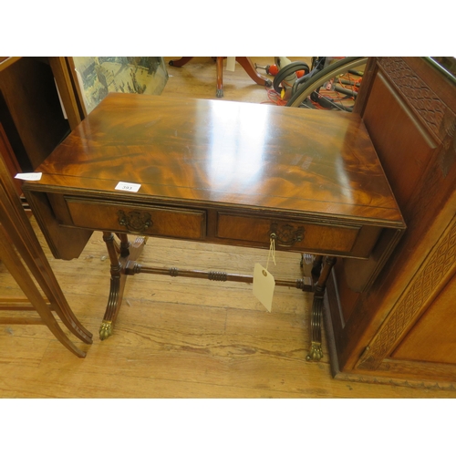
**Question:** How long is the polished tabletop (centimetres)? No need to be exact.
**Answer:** Roughly 69 cm at its longest.

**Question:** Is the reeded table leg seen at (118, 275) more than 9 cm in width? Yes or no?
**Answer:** No

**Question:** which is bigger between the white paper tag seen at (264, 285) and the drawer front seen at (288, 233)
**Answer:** my pick is the drawer front

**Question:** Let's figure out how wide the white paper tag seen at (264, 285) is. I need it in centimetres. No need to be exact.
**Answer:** It measures about 5 cm.

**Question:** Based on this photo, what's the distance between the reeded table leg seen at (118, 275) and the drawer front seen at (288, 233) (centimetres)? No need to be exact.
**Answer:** Just about 63 cm.

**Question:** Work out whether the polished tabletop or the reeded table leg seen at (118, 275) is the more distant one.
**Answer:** I'd go with the reeded table leg.

